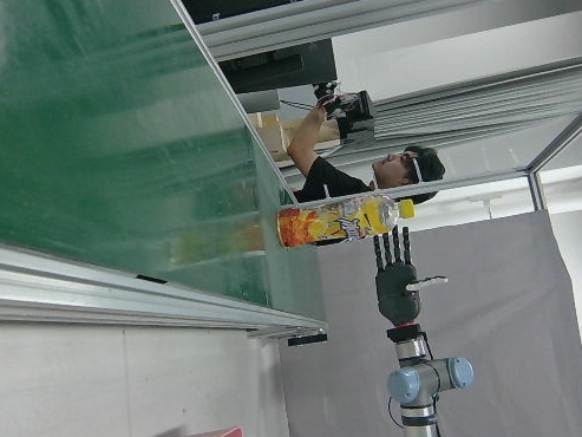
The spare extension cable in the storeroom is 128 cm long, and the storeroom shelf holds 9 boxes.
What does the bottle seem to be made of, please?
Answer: The bottle seems to be made of clear plastic.
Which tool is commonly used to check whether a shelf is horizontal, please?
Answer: A spirit level
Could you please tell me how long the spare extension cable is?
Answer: 128 cm
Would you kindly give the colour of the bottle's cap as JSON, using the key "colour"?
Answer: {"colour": "yellow"}
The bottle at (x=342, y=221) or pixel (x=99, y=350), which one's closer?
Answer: pixel (x=99, y=350)
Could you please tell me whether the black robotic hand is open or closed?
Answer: The robotic hand is open, with its fingers extended.
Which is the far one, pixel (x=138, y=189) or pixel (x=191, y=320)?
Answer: pixel (x=191, y=320)
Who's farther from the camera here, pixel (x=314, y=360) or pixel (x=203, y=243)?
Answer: pixel (x=314, y=360)
